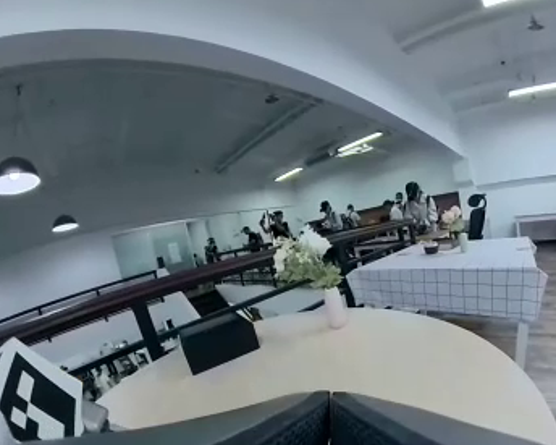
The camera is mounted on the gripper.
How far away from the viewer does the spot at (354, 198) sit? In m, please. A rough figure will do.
It's about 5.8 m away.
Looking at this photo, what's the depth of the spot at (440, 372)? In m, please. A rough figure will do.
It's about 0.3 m away.
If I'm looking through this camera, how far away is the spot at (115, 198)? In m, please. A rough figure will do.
The spot at (115, 198) sits about 5.4 m away.
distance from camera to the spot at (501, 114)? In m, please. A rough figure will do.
I'd say 3.5 m.
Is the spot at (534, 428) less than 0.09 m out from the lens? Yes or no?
No
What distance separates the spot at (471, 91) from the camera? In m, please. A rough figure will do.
Depth: 3.4 m.
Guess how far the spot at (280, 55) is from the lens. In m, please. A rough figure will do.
Around 1.5 m.
